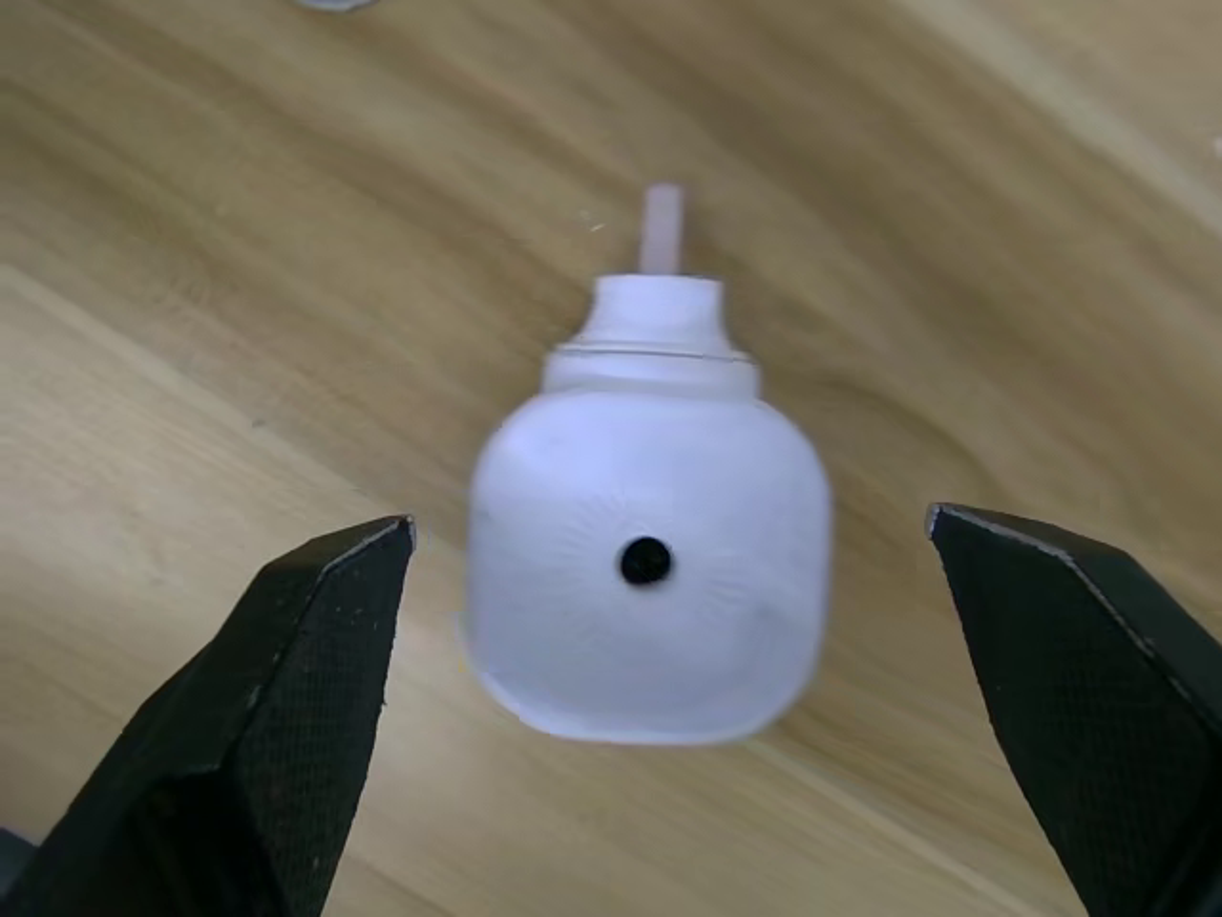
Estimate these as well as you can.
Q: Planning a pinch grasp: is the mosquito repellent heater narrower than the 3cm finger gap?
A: No
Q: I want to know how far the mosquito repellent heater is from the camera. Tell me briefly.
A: Its depth is about 10.5cm.
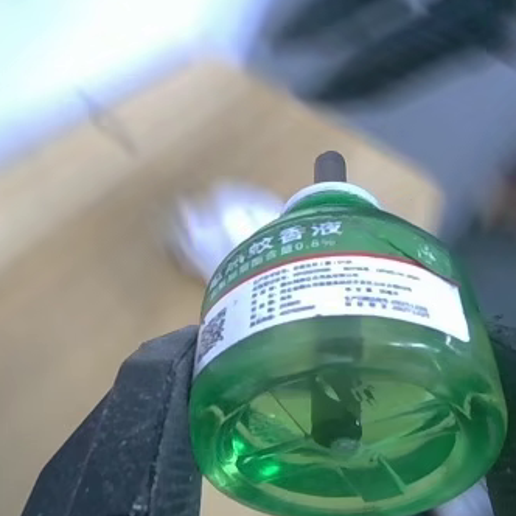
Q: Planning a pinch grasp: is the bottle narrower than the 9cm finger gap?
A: Yes
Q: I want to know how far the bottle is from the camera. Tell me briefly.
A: Its depth is about 6.8cm.
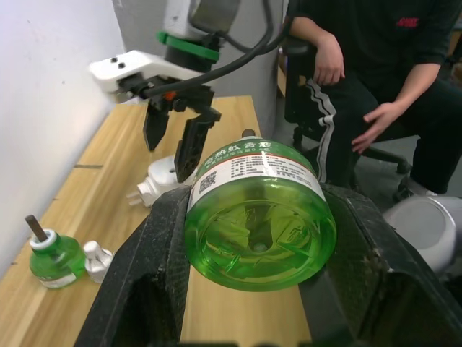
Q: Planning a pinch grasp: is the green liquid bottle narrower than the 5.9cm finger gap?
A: Yes
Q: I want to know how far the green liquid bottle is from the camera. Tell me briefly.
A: Its depth is about 7.4cm.
